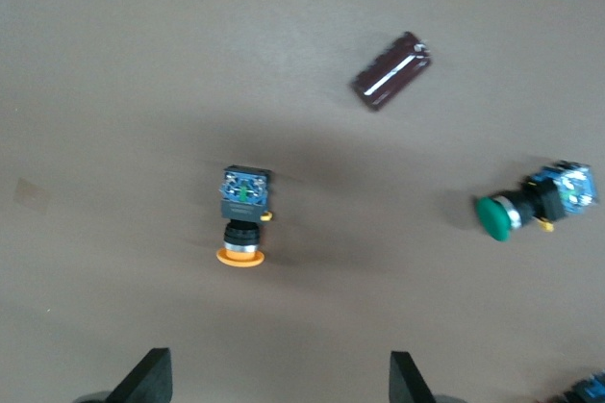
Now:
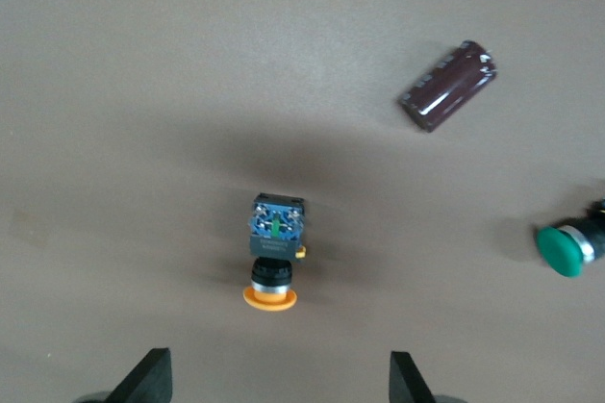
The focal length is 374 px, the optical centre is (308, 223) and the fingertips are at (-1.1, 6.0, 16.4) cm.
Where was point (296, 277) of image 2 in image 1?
[263, 239]
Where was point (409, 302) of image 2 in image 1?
[364, 265]
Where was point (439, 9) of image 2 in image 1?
[384, 4]
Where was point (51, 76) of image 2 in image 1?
[51, 60]
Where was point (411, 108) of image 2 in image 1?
[359, 90]
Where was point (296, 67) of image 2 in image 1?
[262, 54]
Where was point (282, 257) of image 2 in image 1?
[249, 220]
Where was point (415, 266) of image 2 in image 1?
[369, 233]
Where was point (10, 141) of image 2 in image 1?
[14, 117]
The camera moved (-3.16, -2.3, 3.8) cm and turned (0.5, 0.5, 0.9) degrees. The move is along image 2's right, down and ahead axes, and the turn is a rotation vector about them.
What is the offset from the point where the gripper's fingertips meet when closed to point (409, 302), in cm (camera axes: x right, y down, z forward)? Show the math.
Same point in image 1: (364, 265)
Lens distortion: small
Without the rotation = (364, 265) rotated by (-0.5, -0.5, -0.9) degrees = (361, 267)
Disparity in x = 361 − 409 = -48 px
Pixels from centre = 361 − 308 = 53 px
Depth = (focal length × move right − pixels from centre × move ahead) / disparity = (374 × (-3.16) − 53 × 3.8) / (-48) = (-1181.84 − 201.4) / (-48) = -1383.24 / (-48) = 28.8 cm
Right of the camera = (x − centre x) × depth / focal length = (409 − 308) × 28.8 / 374 = 7.8 cm
Down from the camera = (y − centre y) × depth / focal length = (302 − 223) × 28.8 / 374 = 6.1 cm
From the fingertips = (right, down, depth) − fingertips = (7.8, 6.1, 28.8) − (-1.1, 6.0, 16.4) = (8.9, 0.1, 12.4) cm
Is that point where the fingertips would close? no
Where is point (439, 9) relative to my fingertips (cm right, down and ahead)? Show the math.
Same point in image 1: (384, 4)
Lens distortion: small
Without the rotation = (384, 4) rotated by (-0.5, -0.5, -0.9) degrees = (377, 8)
Disparity in x = 377 − 439 = -62 px
Pixels from centre = 377 − 308 = 69 px
Depth = (focal length × move right − pixels from centre × move ahead) / disparity = (374 × (-3.16) − 69 × 3.8) / (-62) = (-1181.84 − 262.2) / (-62) = -1444.04 / (-62) = 23.3 cm
Right of the camera ≈ 8.2 cm
Down from the camera ≈ -13.6 cm
From the fingertips = (right, down, depth) − fingertips = (8.2, -13.6, 23.3) − (-1.1, 6.0, 16.4) = (9.3, -19.6, 6.9) cm
Is that point where the fingertips would close? no
